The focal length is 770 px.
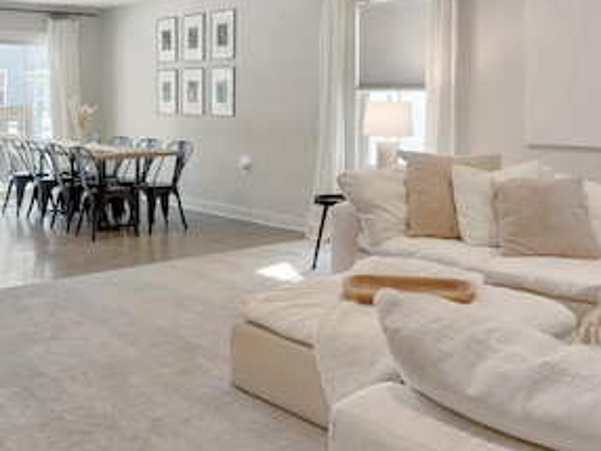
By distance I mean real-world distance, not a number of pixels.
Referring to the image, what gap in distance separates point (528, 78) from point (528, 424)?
15.6ft

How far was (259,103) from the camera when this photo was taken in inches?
322

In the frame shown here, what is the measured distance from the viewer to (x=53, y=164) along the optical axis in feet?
25.8

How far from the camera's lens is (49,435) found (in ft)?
10.1

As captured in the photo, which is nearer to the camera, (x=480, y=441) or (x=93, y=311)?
(x=480, y=441)

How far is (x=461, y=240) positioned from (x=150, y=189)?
3.87 metres

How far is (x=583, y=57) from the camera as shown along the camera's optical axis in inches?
214

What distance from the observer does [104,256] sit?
20.6 ft

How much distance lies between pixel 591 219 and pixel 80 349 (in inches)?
114

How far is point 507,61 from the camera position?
232 inches

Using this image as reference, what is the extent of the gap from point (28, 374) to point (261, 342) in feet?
3.78

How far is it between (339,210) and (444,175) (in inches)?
28.5

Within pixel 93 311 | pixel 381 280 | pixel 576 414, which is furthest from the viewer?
pixel 93 311

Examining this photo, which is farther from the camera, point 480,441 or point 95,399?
point 95,399

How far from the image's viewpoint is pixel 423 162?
484cm

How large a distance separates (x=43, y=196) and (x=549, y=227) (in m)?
5.62

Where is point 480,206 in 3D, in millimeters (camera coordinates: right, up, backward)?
(1059, 121, -4552)

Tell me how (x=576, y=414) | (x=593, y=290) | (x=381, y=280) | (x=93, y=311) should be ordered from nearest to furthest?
(x=576, y=414) → (x=381, y=280) → (x=593, y=290) → (x=93, y=311)

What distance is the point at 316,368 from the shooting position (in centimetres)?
310

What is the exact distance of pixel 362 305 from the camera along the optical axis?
2963mm

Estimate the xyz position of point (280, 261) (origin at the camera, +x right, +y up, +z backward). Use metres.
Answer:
(-0.16, -0.27, -6.22)

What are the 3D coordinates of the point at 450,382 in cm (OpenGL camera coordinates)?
(28, -29, -150)

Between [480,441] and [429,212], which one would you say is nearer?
[480,441]
